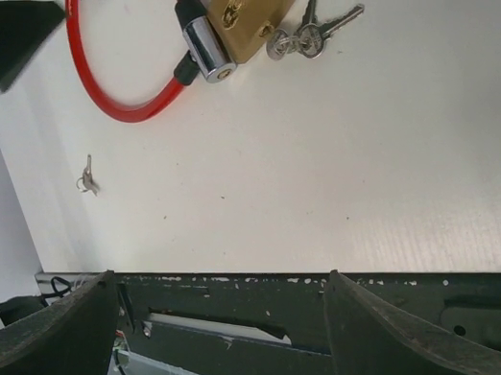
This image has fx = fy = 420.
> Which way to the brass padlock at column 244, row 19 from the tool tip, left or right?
right
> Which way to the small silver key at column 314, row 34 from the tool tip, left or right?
right
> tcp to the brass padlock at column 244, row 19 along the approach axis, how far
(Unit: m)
0.191
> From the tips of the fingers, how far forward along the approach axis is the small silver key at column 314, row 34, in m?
0.167
